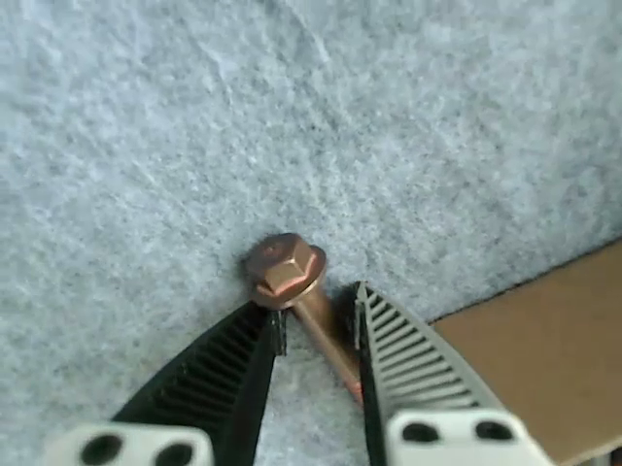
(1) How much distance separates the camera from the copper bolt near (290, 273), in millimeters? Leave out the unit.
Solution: 101
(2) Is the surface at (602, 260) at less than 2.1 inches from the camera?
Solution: No.
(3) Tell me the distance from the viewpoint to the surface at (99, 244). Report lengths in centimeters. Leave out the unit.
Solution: 10.7
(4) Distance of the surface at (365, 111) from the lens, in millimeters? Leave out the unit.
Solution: 98
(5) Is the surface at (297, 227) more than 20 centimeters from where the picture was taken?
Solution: No.
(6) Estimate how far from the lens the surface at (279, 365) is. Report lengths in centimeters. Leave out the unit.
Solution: 12.4
